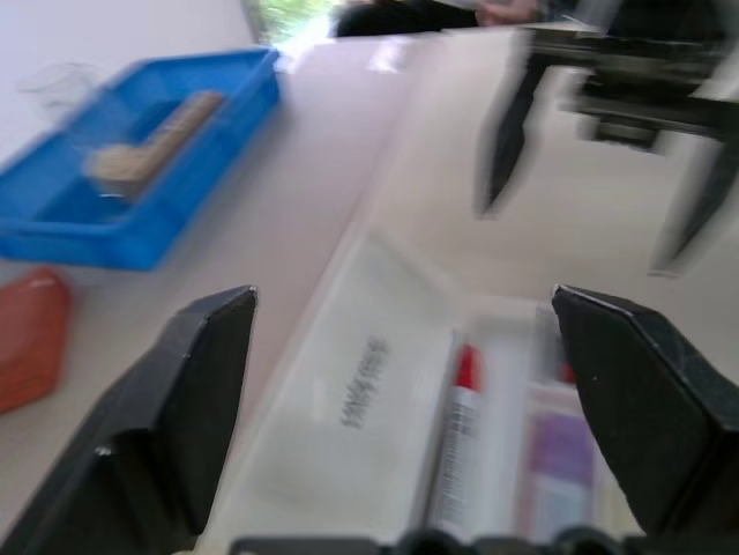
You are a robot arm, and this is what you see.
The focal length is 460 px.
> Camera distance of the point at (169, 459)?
about 63 millimeters
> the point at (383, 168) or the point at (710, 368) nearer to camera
the point at (710, 368)
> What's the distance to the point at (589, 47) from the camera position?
about 183 millimeters
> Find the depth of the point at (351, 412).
about 234 millimeters
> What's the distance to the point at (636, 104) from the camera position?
about 194 millimeters
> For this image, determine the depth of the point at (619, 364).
about 78 millimeters
